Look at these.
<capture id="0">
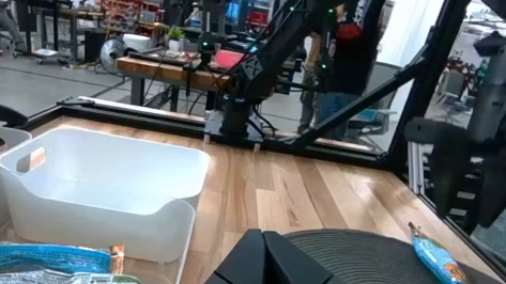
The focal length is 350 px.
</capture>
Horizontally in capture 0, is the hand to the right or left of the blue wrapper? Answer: right
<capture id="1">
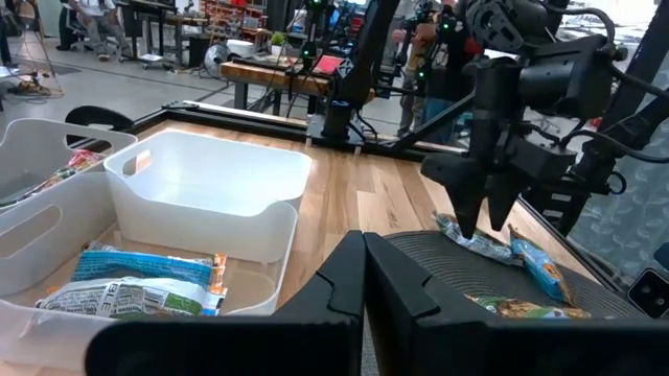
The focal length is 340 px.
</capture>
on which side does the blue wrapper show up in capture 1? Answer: right
